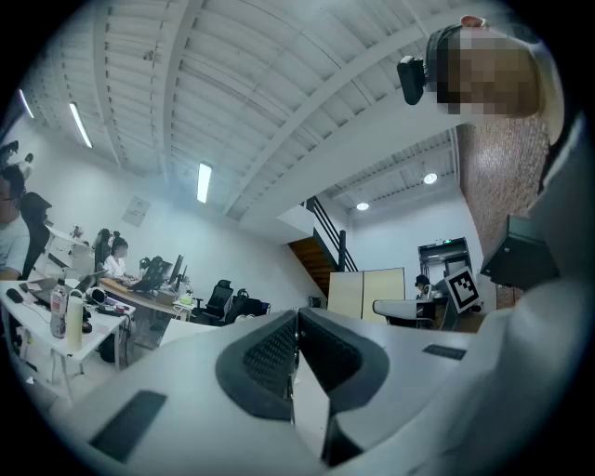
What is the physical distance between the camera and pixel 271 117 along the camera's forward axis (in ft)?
5.248

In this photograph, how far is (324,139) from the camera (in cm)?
179.5

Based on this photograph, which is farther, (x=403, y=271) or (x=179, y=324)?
(x=403, y=271)

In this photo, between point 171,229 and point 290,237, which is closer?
point 171,229

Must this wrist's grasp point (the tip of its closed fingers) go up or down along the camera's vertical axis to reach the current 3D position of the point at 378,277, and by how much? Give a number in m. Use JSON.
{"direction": "down", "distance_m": 0.969}

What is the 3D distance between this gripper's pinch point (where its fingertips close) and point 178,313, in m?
1.872

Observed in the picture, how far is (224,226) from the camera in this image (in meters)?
4.090

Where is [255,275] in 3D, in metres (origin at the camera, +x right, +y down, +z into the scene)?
(-1.392, 1.258, 4.432)

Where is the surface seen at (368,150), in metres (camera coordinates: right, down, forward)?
(0.832, -1.027, 1.400)

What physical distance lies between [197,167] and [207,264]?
2516mm

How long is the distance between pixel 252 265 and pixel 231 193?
7.617 ft

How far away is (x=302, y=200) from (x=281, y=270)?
3.312m

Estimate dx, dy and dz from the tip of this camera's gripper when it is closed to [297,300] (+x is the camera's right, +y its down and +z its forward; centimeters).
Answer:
(-3.4, 246.7, 520.1)

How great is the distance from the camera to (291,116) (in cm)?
143.9

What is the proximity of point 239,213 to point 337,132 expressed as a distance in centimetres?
371.5

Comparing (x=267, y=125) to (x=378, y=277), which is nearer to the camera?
(x=267, y=125)

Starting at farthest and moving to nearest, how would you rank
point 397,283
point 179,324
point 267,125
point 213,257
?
point 213,257 → point 397,283 → point 267,125 → point 179,324

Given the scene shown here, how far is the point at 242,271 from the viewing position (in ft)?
13.670

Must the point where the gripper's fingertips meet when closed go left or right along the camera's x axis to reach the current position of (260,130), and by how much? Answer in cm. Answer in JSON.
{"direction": "left", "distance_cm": 56.5}

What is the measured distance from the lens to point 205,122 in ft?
5.352

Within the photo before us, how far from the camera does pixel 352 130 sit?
1363mm

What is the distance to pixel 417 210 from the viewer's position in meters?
5.399

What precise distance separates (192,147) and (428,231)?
8.341 meters

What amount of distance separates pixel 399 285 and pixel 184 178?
591.4 cm

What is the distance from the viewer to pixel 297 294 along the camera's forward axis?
5.384 meters

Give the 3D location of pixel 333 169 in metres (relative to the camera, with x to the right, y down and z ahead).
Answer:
(0.493, -0.940, 1.813)

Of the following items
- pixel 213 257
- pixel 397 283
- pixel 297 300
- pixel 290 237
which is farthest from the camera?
pixel 297 300
